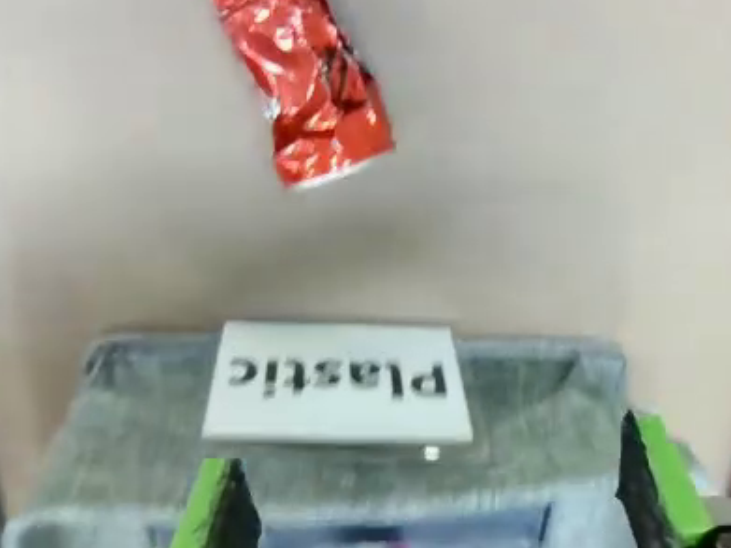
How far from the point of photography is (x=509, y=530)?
35.7 cm

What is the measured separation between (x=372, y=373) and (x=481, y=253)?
80mm

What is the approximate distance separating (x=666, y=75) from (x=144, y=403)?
11.45 inches

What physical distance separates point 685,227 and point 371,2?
0.640ft

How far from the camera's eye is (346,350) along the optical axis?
307 mm

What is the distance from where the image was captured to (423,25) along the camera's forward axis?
0.965 ft

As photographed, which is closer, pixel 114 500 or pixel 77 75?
pixel 114 500

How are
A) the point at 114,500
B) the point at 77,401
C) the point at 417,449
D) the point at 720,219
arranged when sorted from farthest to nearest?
the point at 720,219 → the point at 77,401 → the point at 417,449 → the point at 114,500

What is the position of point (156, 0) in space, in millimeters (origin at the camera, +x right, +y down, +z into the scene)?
(-96, -123, 282)

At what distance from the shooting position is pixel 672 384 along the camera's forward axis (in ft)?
1.15

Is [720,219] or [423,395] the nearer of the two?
[423,395]

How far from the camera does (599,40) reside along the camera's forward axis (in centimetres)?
30.1

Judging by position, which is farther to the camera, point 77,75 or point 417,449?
point 77,75

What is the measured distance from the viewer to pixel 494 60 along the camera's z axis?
0.30 meters

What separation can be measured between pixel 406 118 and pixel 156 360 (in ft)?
0.53

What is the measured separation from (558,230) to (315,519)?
184 millimetres

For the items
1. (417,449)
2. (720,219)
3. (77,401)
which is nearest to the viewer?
(417,449)

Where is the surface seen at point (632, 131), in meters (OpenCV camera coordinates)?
(0.132, -0.070, 0.313)

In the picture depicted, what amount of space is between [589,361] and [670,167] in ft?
0.35

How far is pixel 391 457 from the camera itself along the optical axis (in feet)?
0.82

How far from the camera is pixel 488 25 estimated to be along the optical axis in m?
0.30

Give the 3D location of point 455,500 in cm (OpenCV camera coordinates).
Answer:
(3.0, 7.8, 22.3)

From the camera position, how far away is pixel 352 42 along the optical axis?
29.4 cm
